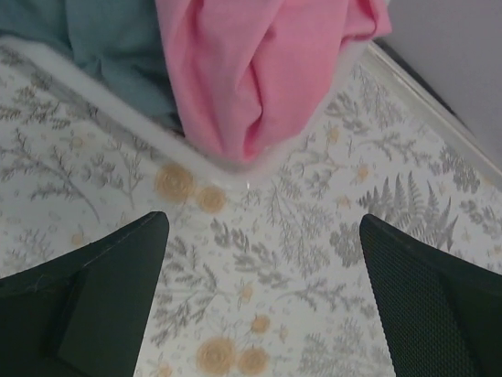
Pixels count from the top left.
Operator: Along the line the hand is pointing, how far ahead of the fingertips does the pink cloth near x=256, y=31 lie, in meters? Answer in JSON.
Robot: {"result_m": 0.130}
